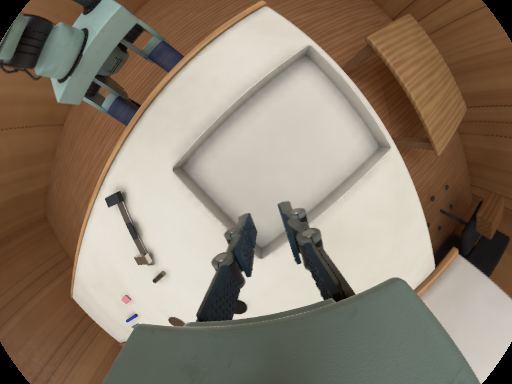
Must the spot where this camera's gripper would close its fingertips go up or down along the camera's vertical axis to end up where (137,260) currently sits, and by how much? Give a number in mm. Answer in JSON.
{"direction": "down", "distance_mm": 160}

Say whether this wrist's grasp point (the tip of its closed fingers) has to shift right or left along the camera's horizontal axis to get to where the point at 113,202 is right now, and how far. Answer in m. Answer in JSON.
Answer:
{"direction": "left", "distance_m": 0.377}

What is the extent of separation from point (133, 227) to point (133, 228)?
0.02 m

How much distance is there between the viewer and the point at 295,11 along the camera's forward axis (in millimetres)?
789

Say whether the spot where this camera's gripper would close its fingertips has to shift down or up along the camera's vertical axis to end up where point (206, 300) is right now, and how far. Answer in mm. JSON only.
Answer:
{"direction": "down", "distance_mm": 22}

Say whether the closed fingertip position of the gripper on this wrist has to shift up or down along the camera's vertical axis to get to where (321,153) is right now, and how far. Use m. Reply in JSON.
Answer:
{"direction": "up", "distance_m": 0.110}

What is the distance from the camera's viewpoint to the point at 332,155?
33.4cm

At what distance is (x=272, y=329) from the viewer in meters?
0.04

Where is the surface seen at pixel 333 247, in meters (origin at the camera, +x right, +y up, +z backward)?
(0.187, -0.134, -0.390)

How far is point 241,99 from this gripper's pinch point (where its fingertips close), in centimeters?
23.3

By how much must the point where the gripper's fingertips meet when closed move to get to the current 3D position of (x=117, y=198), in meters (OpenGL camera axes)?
(-0.357, 0.017, -0.187)

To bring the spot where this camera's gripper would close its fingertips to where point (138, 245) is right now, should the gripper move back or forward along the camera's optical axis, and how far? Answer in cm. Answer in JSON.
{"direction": "forward", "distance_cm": 24.7}

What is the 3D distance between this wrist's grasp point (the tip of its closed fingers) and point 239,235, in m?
0.04

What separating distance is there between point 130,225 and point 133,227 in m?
0.03

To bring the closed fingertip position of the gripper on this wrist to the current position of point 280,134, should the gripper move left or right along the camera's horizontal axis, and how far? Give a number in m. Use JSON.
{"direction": "right", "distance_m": 0.036}

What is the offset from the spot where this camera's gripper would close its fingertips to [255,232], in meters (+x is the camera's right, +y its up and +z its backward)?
(-0.011, -0.009, -0.016)

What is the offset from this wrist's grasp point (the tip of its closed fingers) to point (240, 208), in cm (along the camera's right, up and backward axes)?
(-4.3, -0.1, -20.5)

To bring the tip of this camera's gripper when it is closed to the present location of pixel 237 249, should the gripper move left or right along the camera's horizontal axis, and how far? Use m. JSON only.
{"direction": "left", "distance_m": 0.024}

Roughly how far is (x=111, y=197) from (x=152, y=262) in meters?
0.21

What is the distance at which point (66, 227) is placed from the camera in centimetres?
139.7
